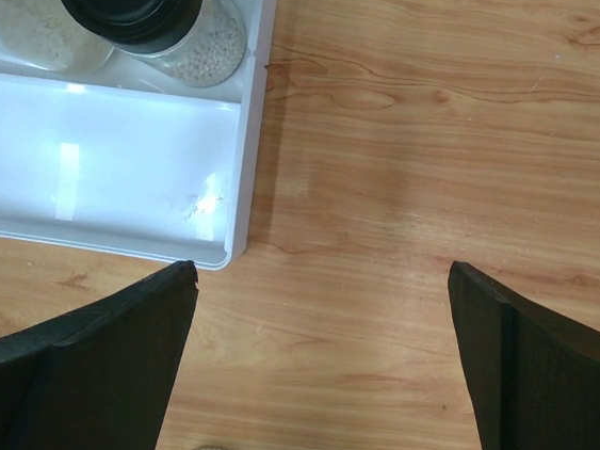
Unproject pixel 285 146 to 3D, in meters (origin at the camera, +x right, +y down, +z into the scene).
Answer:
(-0.010, -0.055, 0.322)

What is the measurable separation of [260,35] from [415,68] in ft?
0.35

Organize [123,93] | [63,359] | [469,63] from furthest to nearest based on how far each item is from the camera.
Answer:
1. [123,93]
2. [469,63]
3. [63,359]

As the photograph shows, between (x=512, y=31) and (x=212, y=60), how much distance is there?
0.20 meters

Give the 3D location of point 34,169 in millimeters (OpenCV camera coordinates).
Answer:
(-191, -41, 345)

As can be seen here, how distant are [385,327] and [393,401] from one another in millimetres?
55

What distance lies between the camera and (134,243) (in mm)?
335

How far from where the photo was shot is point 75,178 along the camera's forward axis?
0.34 meters

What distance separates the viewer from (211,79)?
307 millimetres

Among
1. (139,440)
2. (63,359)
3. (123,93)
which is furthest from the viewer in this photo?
(123,93)

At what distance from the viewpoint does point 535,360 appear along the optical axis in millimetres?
81

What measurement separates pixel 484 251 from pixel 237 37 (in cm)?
21.9

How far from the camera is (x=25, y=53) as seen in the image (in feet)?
0.93

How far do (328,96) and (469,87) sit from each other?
0.317 ft

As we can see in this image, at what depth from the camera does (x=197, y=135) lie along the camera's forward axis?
32.7 centimetres

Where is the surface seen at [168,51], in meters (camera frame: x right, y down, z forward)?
(-0.066, -0.089, 0.237)

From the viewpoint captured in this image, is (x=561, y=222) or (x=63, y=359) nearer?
(x=63, y=359)

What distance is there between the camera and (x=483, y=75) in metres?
0.30

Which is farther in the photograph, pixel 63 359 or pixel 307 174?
pixel 307 174

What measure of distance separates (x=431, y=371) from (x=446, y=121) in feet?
0.58

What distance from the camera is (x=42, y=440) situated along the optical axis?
3.08 inches

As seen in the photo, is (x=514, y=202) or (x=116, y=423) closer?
(x=116, y=423)

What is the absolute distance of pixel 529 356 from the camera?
8.4 centimetres
